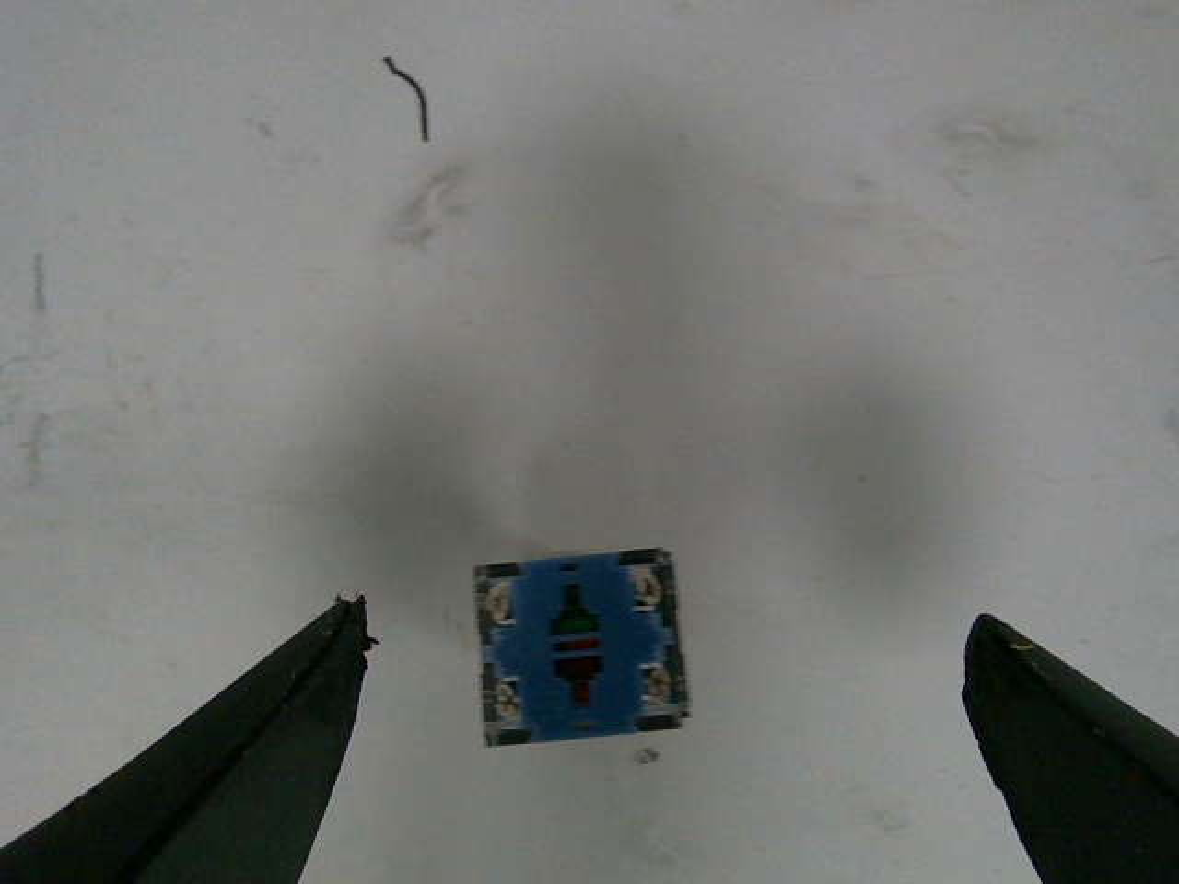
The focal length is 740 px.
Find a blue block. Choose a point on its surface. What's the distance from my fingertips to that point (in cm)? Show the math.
Where the fingertips would meet: pixel (654, 607), depth ~ 10.2 cm
Blue block: pixel (579, 630), depth ~ 12.5 cm
Forward = object depth - fingertip depth = 12.5 - 10.2 = 2.3 cm
Right of the fingertips ~ -1.1 cm
Down from the fingertips ~ 0.9 cm
Straight-line distance = sqrt(forward**2 + right**2 + down**2) = sqrt(2.3**2 + (-1.1)**2 + 0.9**2) = 2.7 cm
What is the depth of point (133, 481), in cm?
20.5
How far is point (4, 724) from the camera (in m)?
0.190
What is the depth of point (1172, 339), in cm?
21.4
